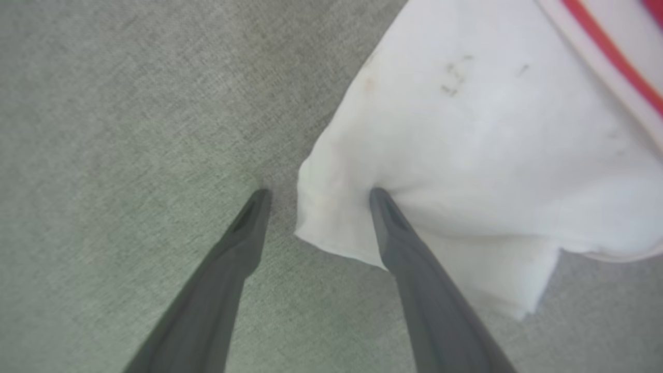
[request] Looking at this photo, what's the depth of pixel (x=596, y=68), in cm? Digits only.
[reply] 8.8
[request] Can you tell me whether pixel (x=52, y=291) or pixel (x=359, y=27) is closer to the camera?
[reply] pixel (x=359, y=27)
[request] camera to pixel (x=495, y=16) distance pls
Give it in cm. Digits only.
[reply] 8.6
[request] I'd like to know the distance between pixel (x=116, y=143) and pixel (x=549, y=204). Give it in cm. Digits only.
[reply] 17.4
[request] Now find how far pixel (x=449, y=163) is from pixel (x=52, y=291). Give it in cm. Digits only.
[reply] 18.6
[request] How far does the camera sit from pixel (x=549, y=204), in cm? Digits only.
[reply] 10.0
